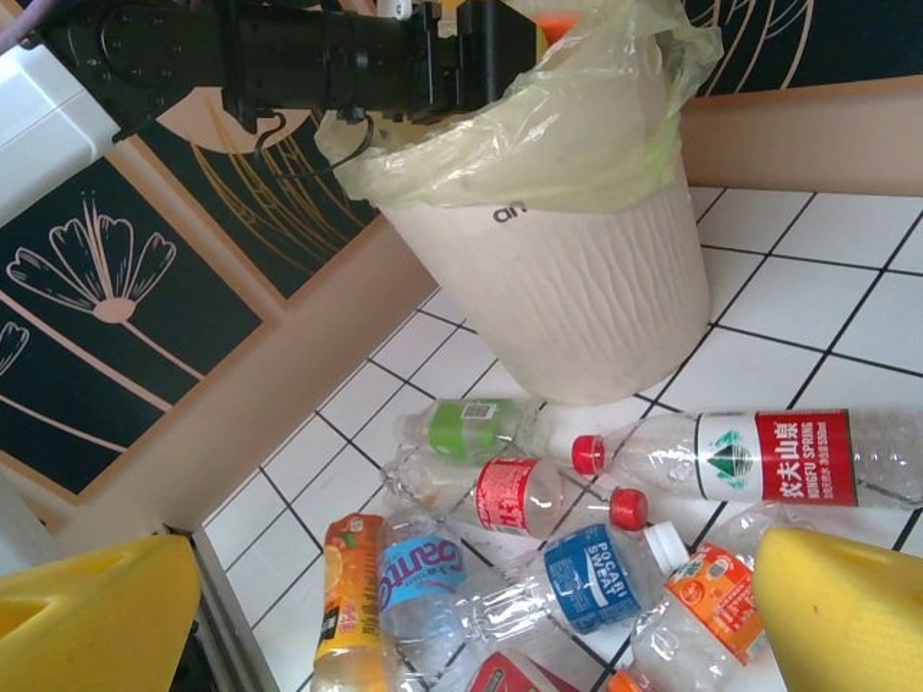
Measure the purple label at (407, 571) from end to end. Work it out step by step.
Real size ~ 6.7 cm
Edges: (377, 580), (462, 557)
Size in pixels = sqrt((462 - 377)**2 + (580 - 557)**2) = 88 px
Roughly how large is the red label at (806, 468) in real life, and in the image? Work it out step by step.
Real size ~ 5.7 cm
Edges: (803, 411), (808, 502)
Size in pixels = sqrt((808 - 803)**2 + (502 - 411)**2) = 91 px
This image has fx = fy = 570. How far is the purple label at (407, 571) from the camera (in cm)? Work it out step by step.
Distance = focal length * real size / size in pixels = 570 * 6.7 / 88 = 43.4 cm
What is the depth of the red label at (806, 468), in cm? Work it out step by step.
Distance = focal length * real size / size in pixels = 570 * 5.7 / 91 = 35.7 cm
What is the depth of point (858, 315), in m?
0.47
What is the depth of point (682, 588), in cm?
33.8
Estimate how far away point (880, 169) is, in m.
0.53
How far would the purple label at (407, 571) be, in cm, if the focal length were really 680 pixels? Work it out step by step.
Distance = focal length * real size / size in pixels = 680 * 6.7 / 88 = 51.8 cm
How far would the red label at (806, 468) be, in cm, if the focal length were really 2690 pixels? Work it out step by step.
Distance = focal length * real size / size in pixels = 2690 * 5.7 / 91 = 168.5 cm
